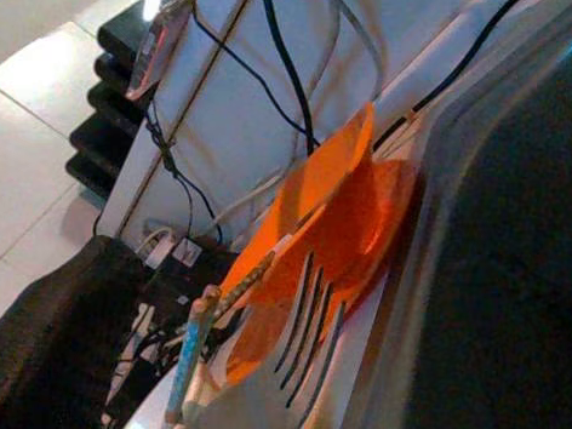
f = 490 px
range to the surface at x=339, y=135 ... 40.8 centimeters
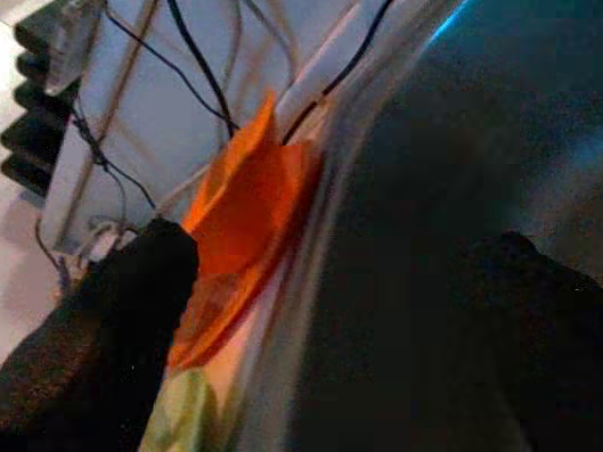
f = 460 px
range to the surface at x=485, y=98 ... 31.7 centimeters
